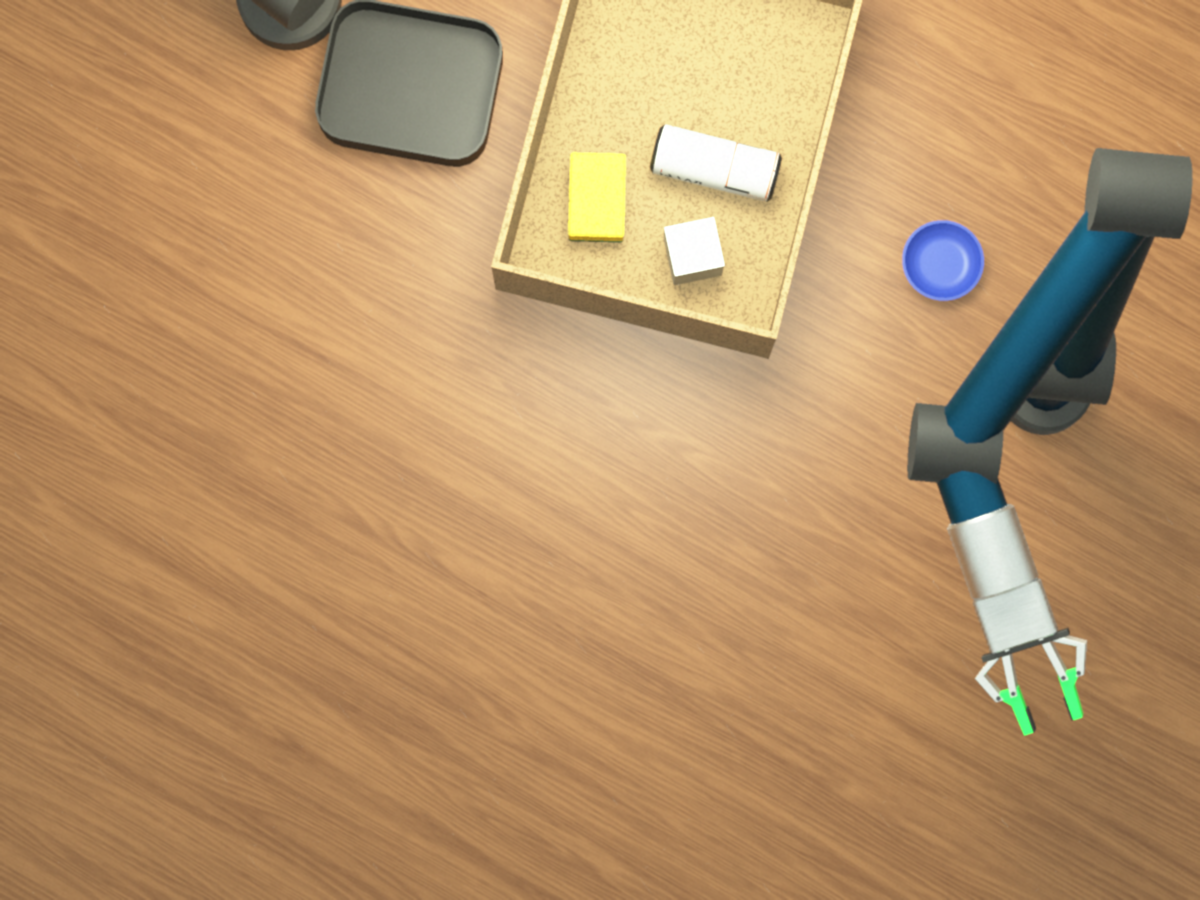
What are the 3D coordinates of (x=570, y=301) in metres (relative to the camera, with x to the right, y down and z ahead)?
(-0.031, -0.156, 2.857)

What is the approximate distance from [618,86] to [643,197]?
0.125 m

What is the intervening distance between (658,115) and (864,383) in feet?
1.192

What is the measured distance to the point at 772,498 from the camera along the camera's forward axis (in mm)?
2870

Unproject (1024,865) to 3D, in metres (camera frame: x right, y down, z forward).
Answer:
(0.440, 0.430, 2.819)

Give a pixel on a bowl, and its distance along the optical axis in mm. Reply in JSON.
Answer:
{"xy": [943, 260], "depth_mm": 2902}

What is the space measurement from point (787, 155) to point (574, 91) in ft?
0.784

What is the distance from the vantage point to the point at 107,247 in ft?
9.532

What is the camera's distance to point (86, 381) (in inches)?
113.60

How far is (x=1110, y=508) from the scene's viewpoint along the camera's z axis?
2.870 m

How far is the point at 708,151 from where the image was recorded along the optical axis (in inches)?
112.76

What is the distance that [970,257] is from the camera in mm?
2899

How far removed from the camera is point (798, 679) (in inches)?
112.00

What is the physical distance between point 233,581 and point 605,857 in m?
0.484

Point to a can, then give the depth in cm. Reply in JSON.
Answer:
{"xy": [715, 163], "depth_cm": 286.3}

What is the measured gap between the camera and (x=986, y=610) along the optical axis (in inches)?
102.11
